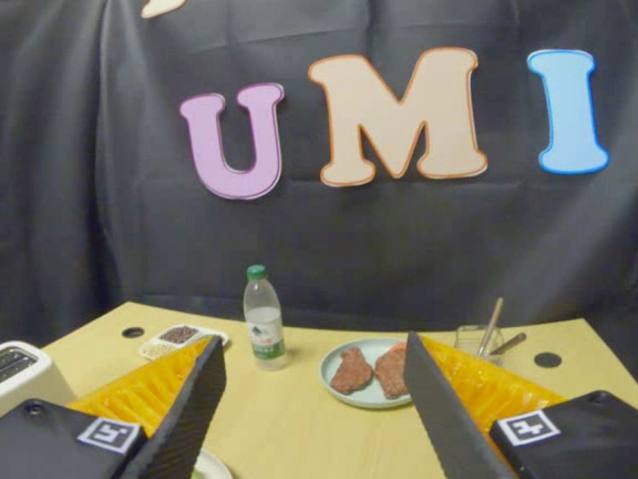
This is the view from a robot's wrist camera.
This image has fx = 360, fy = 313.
What distance is the wooden table at x=310, y=444 from the camera at? Tell me briefly.
It's about 0.453 m away.
Estimate the distance from the camera to the pale plate at x=371, y=399. Tell me briefly.
Approximately 0.539 m.
Depth check: which is nearer the camera, the spot at pixel x=434, y=370 or the spot at pixel x=357, y=6? Tell me briefly.
The spot at pixel x=434, y=370, I think.
From where this photo was taken, how far away is the spot at pixel x=54, y=388? Tell me briefly.
That's 0.346 m.
How far away does the spot at pixel x=211, y=112 sit from the point where this was shot? Tell me briefly.
0.863 m, roughly.
dist the pale plate at x=371, y=399 to the wooden table at x=310, y=444? Tell me briefly.
0.136 m or so.
